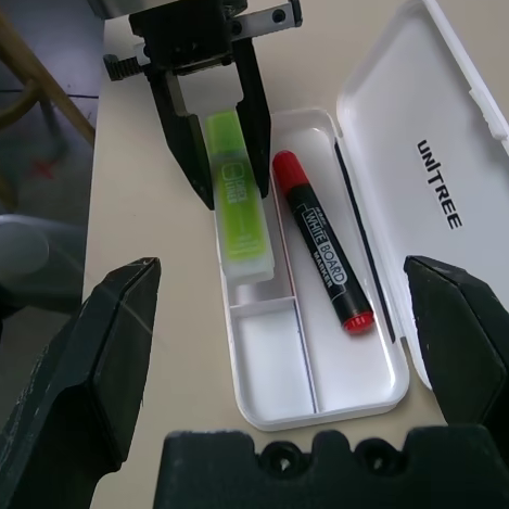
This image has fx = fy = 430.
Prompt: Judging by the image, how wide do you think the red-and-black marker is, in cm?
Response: 1.7

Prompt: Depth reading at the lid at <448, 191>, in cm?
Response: 20.6

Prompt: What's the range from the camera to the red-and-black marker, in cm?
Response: 22.4

